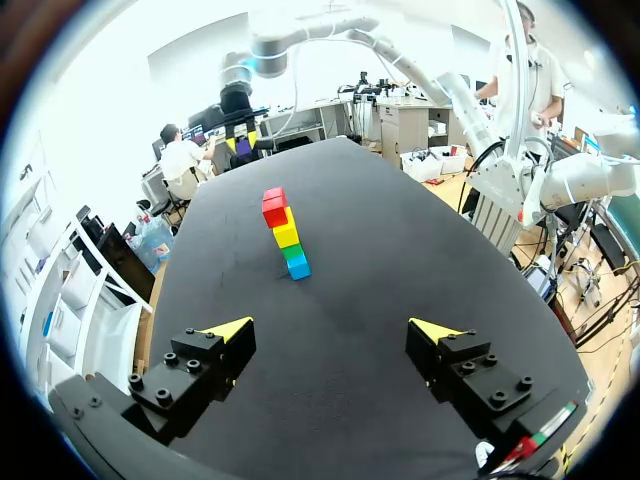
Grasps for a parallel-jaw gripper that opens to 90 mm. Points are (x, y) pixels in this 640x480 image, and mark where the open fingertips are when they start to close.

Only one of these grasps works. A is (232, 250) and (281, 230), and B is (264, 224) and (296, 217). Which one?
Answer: B

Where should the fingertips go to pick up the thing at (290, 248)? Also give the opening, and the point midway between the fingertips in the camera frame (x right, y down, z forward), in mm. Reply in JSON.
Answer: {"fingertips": [[261, 226], [297, 214]], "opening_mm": 56, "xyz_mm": [-76, -36, 309]}

